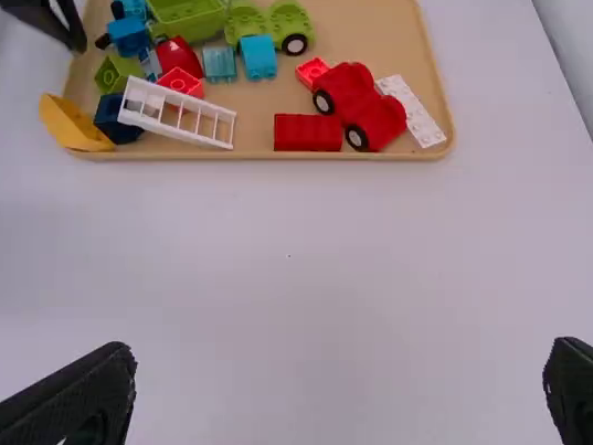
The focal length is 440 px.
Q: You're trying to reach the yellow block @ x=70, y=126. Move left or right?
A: left
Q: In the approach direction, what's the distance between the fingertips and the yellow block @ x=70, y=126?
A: around 27.3 centimetres
